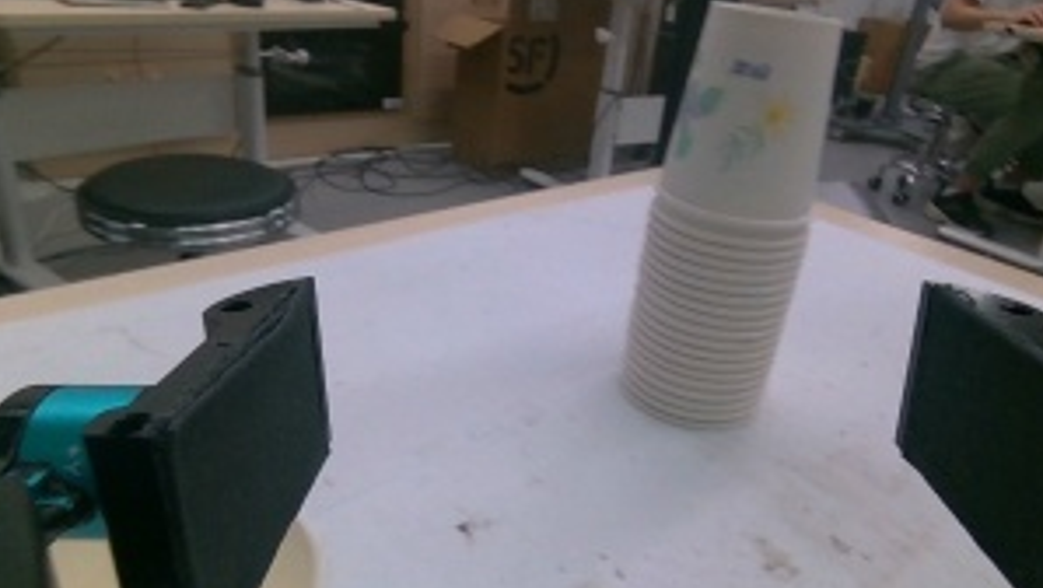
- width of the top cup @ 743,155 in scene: 6 centimeters
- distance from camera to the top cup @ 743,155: 30 centimeters
